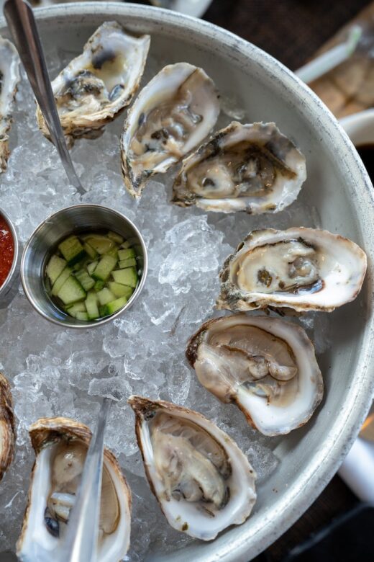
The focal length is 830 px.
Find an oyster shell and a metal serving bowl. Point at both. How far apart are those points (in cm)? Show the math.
Oyster shell: pixel (291, 271), depth ~ 42.3 cm
Metal serving bowl: pixel (58, 233), depth ~ 43.1 cm
Offset in the image plane ~ 12.2 cm
Depth offset = 43.1 - 42.3 = 0.8 cm
Straight-line distance = sqrt(offset in the image plane**2 + depth offset**2) = sqrt(12.2**2 + 0.8**2) = 12.2 cm
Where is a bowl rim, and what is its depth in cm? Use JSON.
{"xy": [83, 323], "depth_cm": 41.6}
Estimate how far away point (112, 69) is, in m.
0.454
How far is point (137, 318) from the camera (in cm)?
43.0
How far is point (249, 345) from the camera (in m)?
0.418
